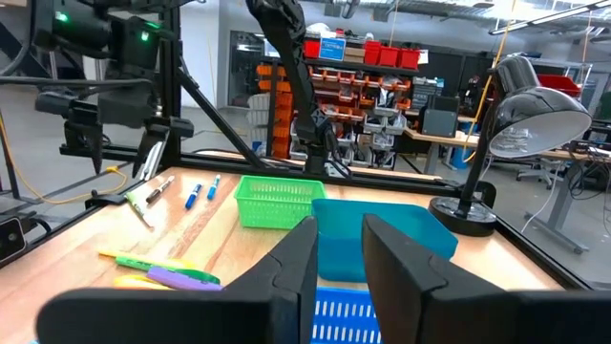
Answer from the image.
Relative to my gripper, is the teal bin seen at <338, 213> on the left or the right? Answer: Right
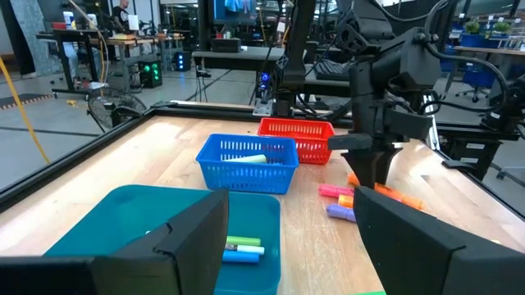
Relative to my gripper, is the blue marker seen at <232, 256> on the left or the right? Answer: Left
